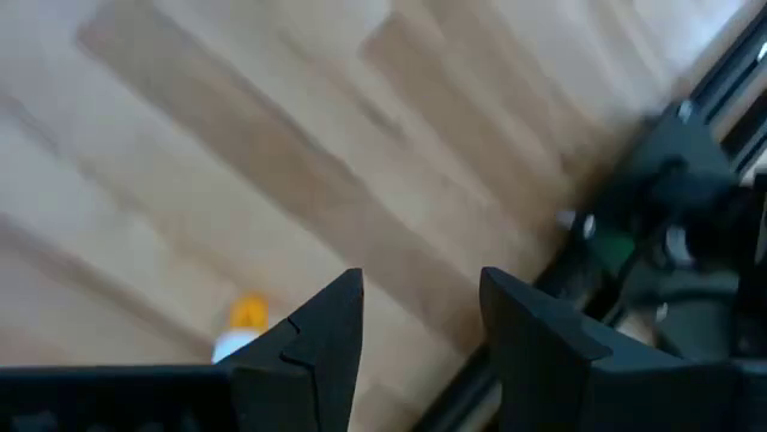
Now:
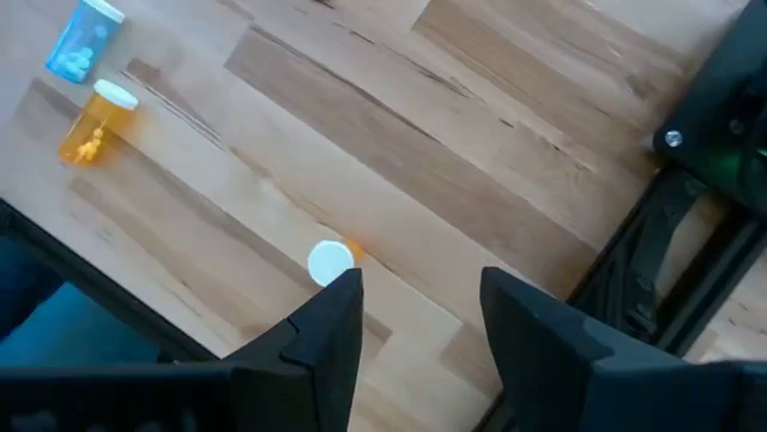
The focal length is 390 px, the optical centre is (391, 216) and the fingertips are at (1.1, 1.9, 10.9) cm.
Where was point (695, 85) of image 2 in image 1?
[613, 179]
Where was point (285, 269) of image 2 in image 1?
[171, 330]
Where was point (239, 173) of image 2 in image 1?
[97, 204]
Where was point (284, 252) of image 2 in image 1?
[169, 310]
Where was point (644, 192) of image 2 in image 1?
[550, 264]
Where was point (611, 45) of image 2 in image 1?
[552, 116]
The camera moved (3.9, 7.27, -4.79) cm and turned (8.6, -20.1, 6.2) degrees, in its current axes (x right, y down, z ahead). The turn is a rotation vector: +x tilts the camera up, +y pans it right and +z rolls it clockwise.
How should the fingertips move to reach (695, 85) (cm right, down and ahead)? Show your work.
Match in image 1: (613, 179)
Lens distortion: small
With the camera's turn undone = (613, 179) rotated by (-8.6, 20.1, -6.2) degrees = (843, 195)
Disparity in x = 843 − 695 = 148 px
Pixels from centre = 843 − 391 = 452 px
Depth = (focal length × move right − pixels from centre × move ahead) / disparity = (390 × 3.9 − 452 × (-4.79)) / 148 = (1521 − (-2165.08)) / 148 = 3686.08 / 148 = 24.9 cm
Right of the camera ≈ 19.7 cm
Down from the camera ≈ -8.5 cm
Offset = (right, down, depth) − fingertips = (19.7, -8.5, 24.9) − (1.1, 1.9, 10.9) = (18.6, -10.4, 14.0) cm
If I closed now, would that point be between the fingertips? no
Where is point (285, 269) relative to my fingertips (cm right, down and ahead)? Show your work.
Match in image 1: (171, 330)
Lens distortion: small
With the camera's turn undone = (171, 330) rotated by (-8.6, 20.1, -6.2) degrees = (335, 395)
Disparity in y = 395 − 269 = 126 px
Pixels from centre = 395 − 216 = 179 px
Depth = (focal length × move down − pixels from centre × move ahead) / disparity = (390 × 7.27 − 179 × (-4.79)) / 126 = (2835.3 − (-857.41)) / 126 = 3692.71 / 126 = 29.3 cm
Right of the camera = (x − centre x) × depth / focal length = (285 − 391) × 29.3 / 390 = -8.0 cm
Down from the camera = (y − centre y) × depth / focal length = (269 − 216) × 29.3 / 390 = 4.0 cm
Offset = (right, down, depth) − fingertips = (-8.0, 4.0, 29.3) − (1.1, 1.9, 10.9) = (-9.1, 2.1, 18.4) cm
If I closed now, would that point be between the fingertips? no
